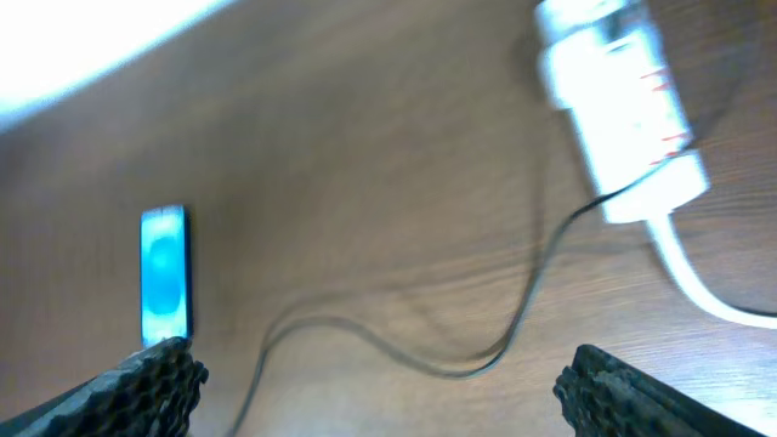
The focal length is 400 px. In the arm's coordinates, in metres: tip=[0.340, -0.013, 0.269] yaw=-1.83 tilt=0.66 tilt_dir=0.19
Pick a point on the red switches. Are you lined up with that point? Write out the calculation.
Red switches: pixel (662, 84)
Spot straight below the gripper: (484, 300)
Offset right in the image ~ 0.146 m
Offset up in the image ~ 0.173 m
Image right, in the arm's axes = (cos(yaw), sin(yaw)) = (cos(-1.83), sin(-1.83)) = (-0.256, -0.967)
Image up, in the arm's axes = (-sin(yaw), cos(yaw)) = (0.967, -0.256)
Move = offset right * image right + offset up * image up = 0.146 * (-0.256, -0.967) + 0.173 * (0.967, -0.256) = (0.130, -0.185) m
New position = tip + move = (0.340, -0.013) + (0.130, -0.185) = (0.470, -0.198) m
Length of the move = sqrt(0.130**2 + (-0.185)**2) = 0.226 m
Lined up (within 0.02 m)? 0.226 >= 0.02, so no
